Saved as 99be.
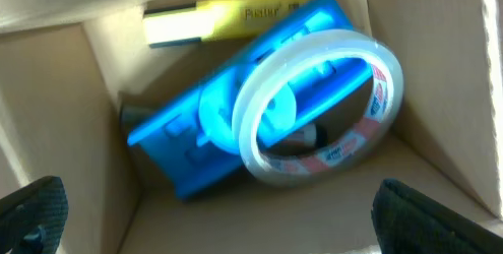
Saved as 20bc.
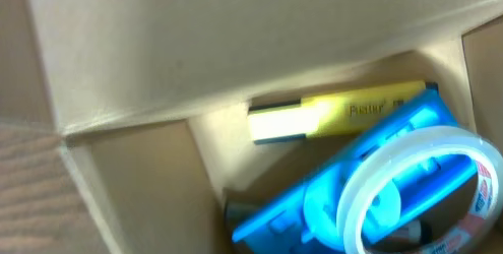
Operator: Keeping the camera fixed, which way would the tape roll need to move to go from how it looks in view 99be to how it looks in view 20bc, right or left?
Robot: right
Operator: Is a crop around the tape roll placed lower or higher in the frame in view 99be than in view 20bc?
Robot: higher
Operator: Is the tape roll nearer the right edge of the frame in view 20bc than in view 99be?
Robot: yes
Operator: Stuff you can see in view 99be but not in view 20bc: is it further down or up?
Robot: down
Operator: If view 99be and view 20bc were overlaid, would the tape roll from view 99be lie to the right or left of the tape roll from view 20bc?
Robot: left
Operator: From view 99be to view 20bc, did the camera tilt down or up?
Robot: up
